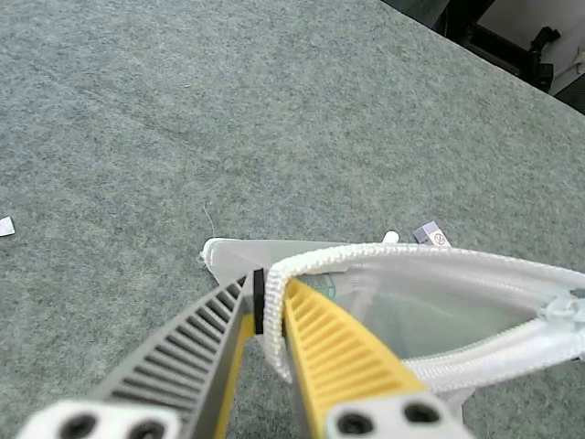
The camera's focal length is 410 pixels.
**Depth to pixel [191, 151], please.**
approximately 13.1 in

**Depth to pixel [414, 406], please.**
approximately 3.1 in

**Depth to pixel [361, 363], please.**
approximately 3.7 in

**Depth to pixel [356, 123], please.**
approximately 15.3 in

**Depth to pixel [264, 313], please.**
approximately 5.1 in

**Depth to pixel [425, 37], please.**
approximately 18.0 in

